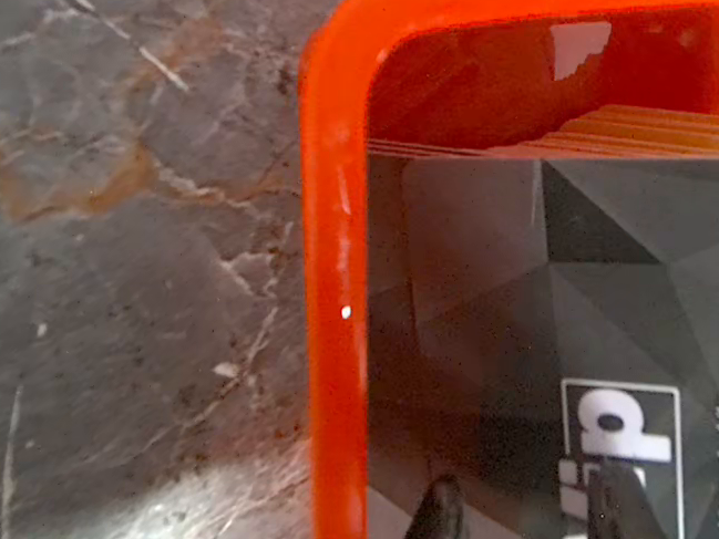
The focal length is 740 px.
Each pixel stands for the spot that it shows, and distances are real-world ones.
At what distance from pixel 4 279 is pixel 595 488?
7.3cm

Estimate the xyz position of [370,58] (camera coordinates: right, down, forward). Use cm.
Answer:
(0.1, -1.6, 6.0)

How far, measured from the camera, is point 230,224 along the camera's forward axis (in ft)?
0.345

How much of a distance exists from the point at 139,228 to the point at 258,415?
1.23 inches

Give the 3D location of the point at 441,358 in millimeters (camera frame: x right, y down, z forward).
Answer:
(12, 10, 104)

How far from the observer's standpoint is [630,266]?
0.286ft

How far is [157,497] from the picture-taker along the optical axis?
4.58 inches

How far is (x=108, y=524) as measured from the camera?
0.115 metres

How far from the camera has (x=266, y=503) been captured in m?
0.123

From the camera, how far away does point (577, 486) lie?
0.326 ft

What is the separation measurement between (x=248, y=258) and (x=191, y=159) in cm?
1.5

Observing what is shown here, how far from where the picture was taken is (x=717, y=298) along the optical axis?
0.273 ft

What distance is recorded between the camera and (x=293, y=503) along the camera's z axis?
0.125 metres

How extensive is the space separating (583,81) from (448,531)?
6.5 cm

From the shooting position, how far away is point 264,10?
9.6cm

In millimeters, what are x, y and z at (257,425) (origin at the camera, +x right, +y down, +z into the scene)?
(-13, 19, 118)
